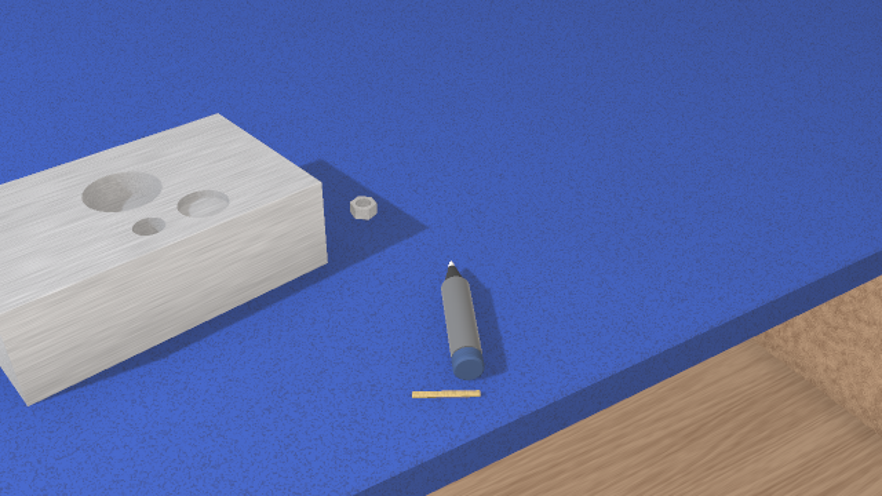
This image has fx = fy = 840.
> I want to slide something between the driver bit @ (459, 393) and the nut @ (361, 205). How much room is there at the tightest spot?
approx. 16.8 cm
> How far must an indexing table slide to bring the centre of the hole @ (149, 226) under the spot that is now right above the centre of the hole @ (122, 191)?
approx. 4.4 cm
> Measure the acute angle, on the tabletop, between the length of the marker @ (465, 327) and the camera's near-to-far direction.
approx. 6°
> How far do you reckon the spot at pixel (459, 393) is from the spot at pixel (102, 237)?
approx. 20.7 cm
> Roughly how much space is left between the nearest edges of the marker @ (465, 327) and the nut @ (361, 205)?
approx. 8.0 cm
